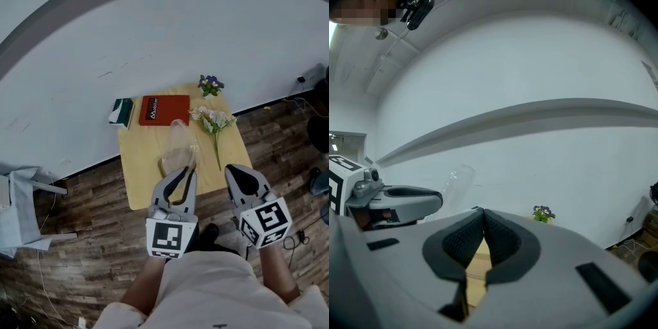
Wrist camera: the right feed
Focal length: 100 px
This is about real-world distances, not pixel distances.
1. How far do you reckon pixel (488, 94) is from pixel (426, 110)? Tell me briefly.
Roughly 57.2 cm.
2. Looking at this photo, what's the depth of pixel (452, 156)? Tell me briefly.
About 80.2 cm from the camera.
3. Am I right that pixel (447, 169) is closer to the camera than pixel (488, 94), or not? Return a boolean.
False
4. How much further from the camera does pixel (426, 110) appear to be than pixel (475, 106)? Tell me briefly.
Just about 10.7 cm.
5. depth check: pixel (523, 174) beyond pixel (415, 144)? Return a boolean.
False
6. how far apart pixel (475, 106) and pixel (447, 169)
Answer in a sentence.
My estimate is 59.0 cm.
